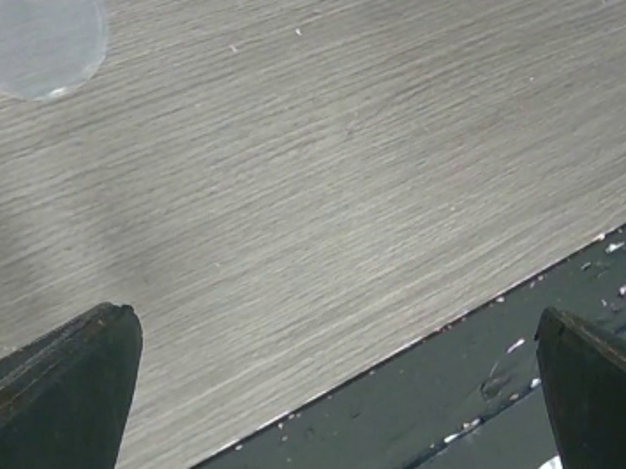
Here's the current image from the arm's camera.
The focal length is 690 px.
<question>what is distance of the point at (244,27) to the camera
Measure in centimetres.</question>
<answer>33.1 centimetres</answer>
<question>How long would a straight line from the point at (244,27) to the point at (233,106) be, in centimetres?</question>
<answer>3.8 centimetres</answer>
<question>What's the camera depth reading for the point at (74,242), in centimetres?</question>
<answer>30.7 centimetres</answer>
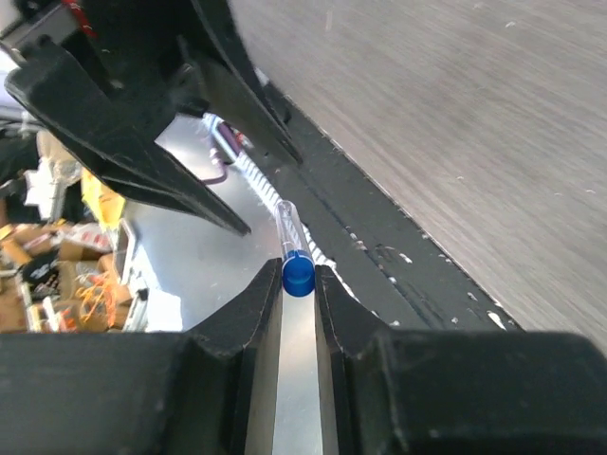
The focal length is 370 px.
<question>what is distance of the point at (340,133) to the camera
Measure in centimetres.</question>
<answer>41.3 centimetres</answer>
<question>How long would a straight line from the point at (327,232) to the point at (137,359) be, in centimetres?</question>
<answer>39.7 centimetres</answer>
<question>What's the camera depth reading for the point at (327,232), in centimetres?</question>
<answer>42.7 centimetres</answer>
